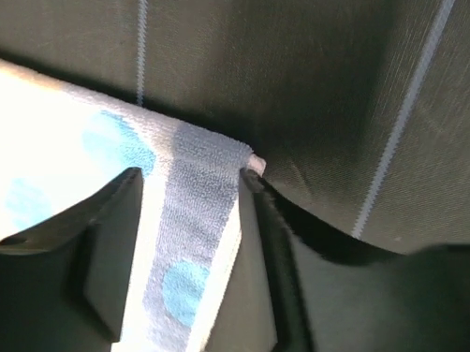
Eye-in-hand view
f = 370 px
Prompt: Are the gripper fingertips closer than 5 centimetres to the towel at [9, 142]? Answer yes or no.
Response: No

